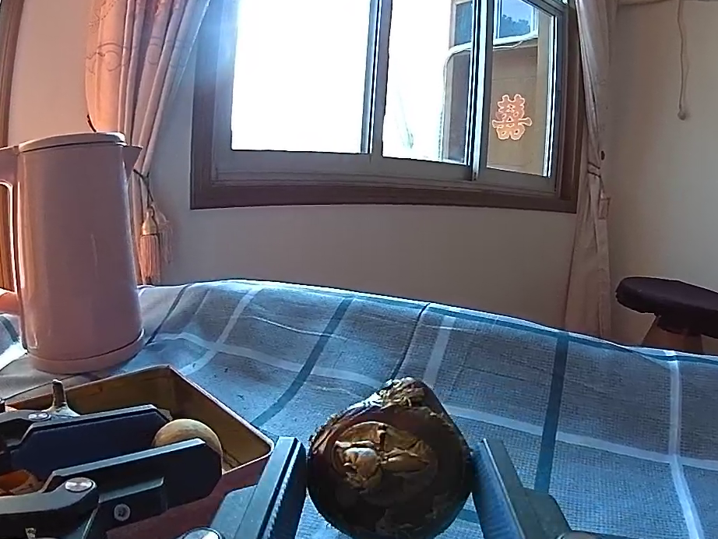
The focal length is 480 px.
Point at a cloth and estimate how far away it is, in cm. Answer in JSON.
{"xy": [614, 452], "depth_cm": 31.8}
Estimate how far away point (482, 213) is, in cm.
182.3
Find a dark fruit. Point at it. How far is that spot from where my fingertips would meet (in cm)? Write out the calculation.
Where the fingertips would meet: at (389, 458), depth ≈ 12.9 cm
Dark fruit: at (390, 464), depth ≈ 10.8 cm
Forward = object depth − fingertip depth = 10.8 − 12.9 = -2.1 cm
Right of the fingertips ≈ 0.0 cm
Down from the fingertips ≈ -0.4 cm
Total distance = √(forward² + right² + down²) = √((-2.1)² + 0.0² + (-0.4)²) = 2.1 cm
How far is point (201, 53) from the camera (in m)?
1.012
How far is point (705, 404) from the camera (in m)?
0.325
